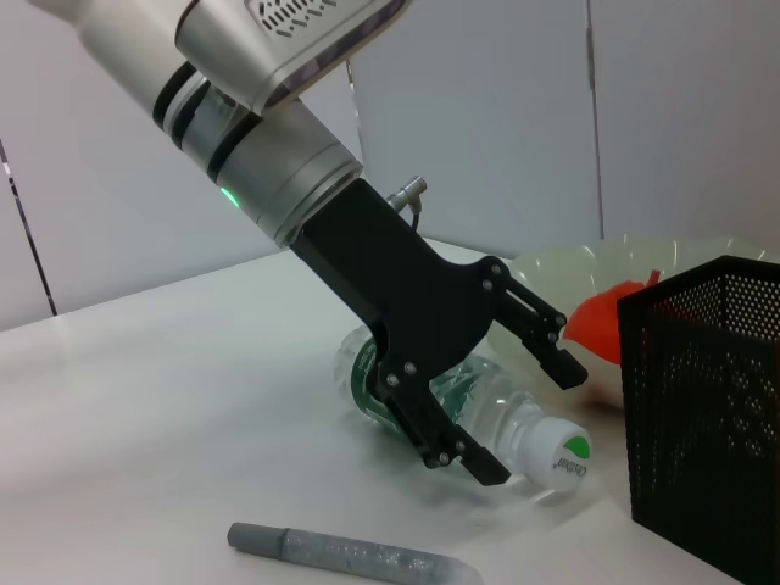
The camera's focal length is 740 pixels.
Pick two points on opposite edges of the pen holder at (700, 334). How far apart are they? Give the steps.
Physical size ~ 12.4 cm
Edges: (699, 267), (699, 557)
Size in pixels = 557 - 267 = 290 px
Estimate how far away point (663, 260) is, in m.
0.549
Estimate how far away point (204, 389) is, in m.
0.560
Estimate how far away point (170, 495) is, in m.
0.425
